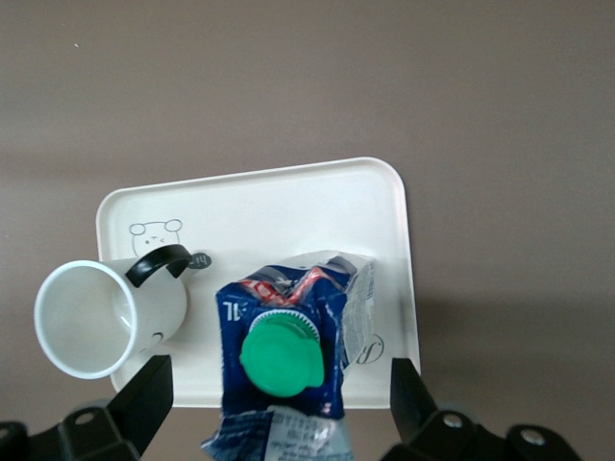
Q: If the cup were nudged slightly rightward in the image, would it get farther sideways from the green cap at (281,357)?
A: No
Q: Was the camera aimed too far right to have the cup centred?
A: Yes
